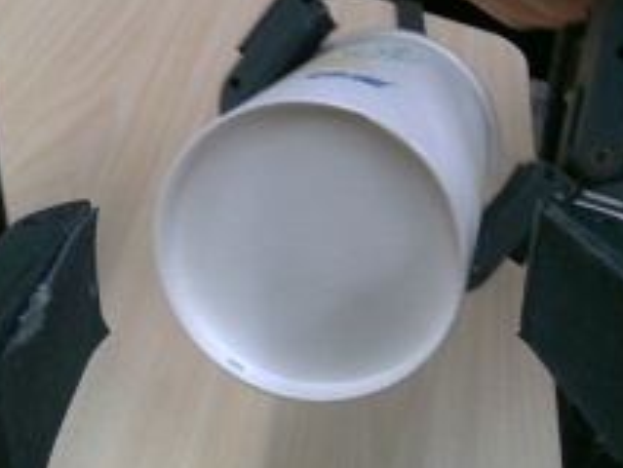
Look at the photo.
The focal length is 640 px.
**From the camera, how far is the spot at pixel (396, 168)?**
Roughly 10.2 cm

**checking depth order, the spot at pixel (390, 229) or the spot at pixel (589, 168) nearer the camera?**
The spot at pixel (390, 229)

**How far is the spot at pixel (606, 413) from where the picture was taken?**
Roughly 8.6 cm

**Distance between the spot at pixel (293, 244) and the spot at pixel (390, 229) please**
Roughly 1.7 cm

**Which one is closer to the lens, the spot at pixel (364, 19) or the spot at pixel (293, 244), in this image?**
The spot at pixel (293, 244)

